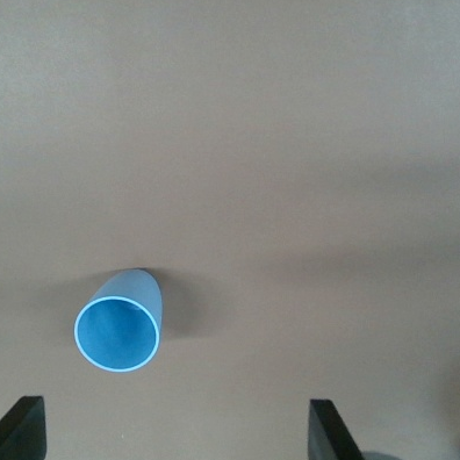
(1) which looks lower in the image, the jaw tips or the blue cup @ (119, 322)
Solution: the jaw tips
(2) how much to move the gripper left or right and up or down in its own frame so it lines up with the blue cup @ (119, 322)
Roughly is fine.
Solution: 9 cm to the left, 6 cm down
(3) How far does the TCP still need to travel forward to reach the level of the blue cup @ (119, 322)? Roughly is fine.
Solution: around 33 cm
